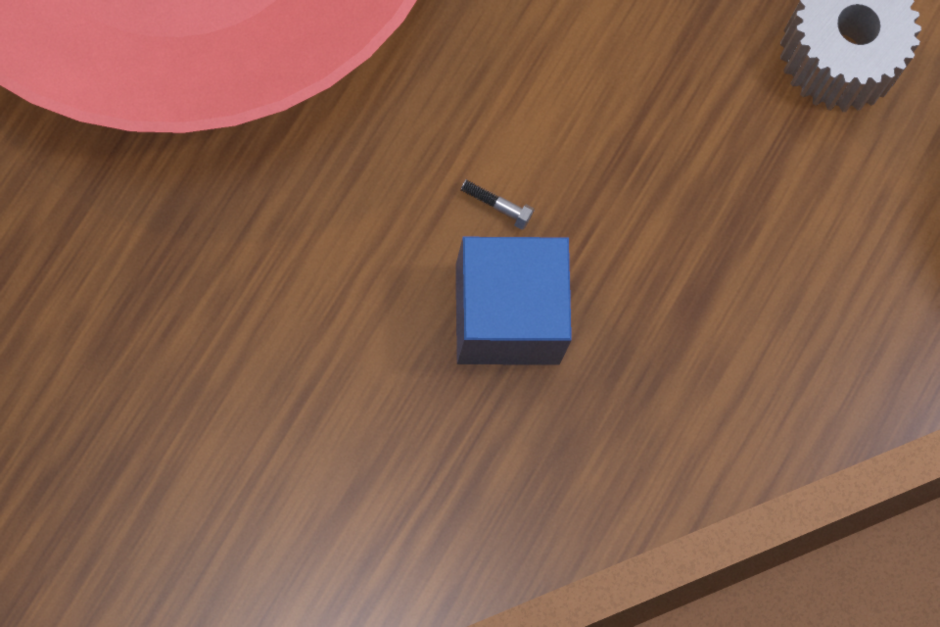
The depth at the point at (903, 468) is twenty-two inches.
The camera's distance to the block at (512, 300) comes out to twenty-four inches.
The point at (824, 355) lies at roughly twenty-six inches from the camera.
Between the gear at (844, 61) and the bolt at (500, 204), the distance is four inches.
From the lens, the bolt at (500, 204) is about twenty-six inches away.
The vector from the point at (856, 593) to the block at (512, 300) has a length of five inches.
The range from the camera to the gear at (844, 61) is twenty-six inches.
